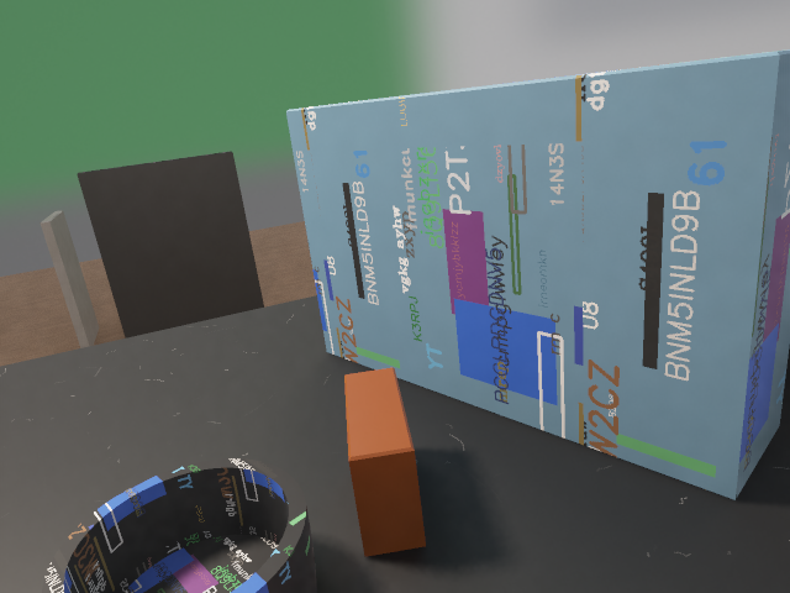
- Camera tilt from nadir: 71 deg
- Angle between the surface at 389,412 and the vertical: 90 deg
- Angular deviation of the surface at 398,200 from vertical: 0 deg
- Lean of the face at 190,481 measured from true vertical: 1 deg
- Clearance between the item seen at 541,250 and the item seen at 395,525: 4.0 cm
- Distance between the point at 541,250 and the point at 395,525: 10.4 cm
